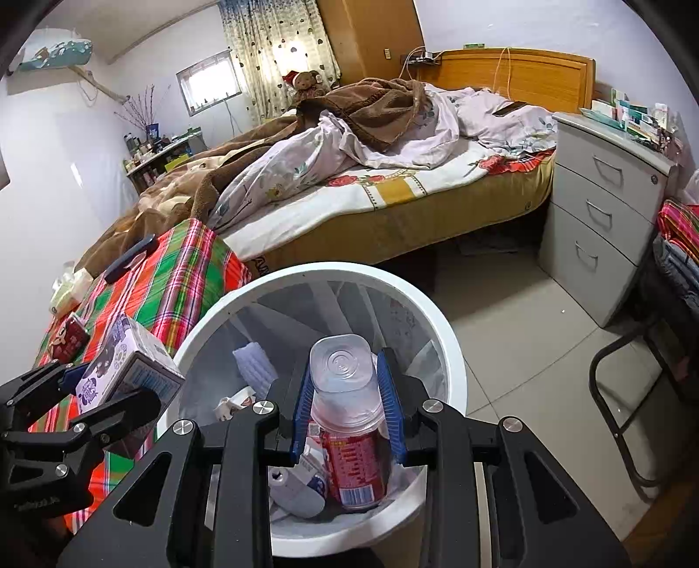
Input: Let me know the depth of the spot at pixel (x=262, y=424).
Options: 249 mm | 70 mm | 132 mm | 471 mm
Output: 70 mm
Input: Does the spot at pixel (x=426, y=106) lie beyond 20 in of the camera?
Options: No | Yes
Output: Yes
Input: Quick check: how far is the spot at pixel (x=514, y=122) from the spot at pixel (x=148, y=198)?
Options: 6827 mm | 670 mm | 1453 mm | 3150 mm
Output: 1453 mm
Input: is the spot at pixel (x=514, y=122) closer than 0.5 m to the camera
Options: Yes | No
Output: No
